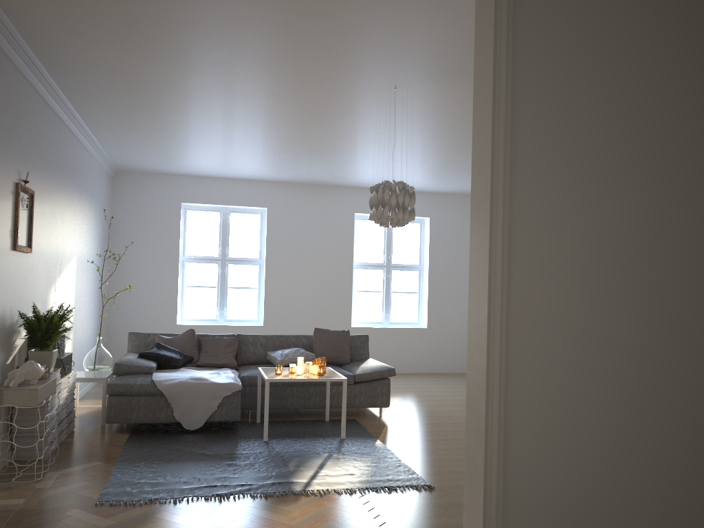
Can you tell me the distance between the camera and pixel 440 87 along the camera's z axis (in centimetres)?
461

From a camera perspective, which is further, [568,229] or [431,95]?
[431,95]

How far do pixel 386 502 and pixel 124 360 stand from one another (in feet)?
9.60

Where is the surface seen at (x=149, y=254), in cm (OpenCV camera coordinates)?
(-281, -26, 846)

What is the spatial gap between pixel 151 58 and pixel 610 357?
357 cm

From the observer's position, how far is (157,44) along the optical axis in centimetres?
393

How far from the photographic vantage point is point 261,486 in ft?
12.4

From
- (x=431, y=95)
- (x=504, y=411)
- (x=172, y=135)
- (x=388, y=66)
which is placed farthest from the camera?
(x=172, y=135)

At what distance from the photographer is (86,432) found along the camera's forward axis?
16.5 feet

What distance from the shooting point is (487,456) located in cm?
190

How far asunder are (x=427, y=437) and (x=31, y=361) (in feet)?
10.2

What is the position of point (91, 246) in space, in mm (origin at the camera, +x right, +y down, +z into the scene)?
(-3022, -316, 7079)

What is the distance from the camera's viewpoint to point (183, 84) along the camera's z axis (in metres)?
4.71

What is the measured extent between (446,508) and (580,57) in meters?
2.56

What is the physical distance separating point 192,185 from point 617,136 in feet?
24.1

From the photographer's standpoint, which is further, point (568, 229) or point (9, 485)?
point (9, 485)

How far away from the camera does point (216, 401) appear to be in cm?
516

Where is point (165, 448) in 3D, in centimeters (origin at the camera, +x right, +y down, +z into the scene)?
(-141, 132, 459)

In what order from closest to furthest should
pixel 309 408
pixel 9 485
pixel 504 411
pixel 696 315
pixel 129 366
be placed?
pixel 504 411
pixel 696 315
pixel 9 485
pixel 129 366
pixel 309 408

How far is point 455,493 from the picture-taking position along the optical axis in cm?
376

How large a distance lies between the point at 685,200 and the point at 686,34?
57 cm

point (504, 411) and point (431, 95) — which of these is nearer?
point (504, 411)

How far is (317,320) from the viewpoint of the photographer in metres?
9.00
